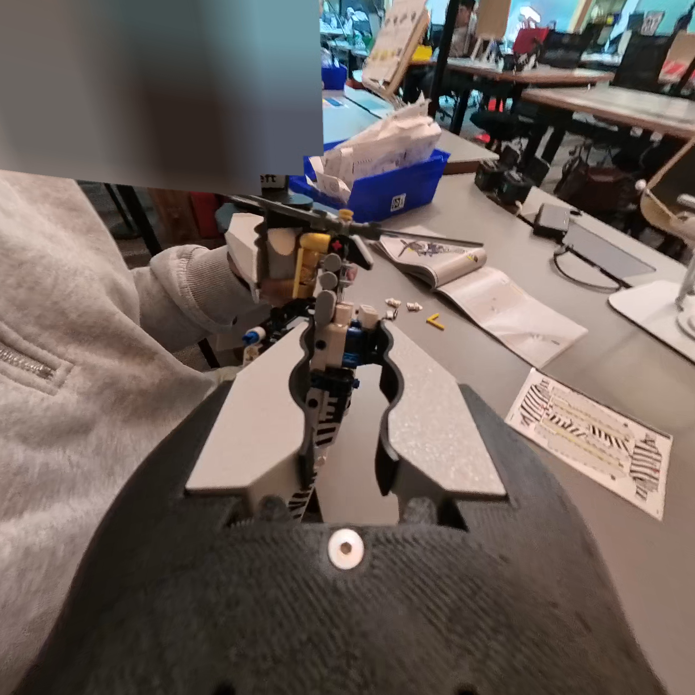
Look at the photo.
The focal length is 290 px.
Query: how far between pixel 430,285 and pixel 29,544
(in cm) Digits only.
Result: 49.7
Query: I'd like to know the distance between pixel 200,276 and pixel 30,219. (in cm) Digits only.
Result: 14.4
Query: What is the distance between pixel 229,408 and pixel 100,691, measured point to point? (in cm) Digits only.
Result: 5.3
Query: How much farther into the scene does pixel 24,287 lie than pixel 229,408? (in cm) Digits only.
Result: 9.2
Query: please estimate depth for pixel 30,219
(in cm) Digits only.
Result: 19.3
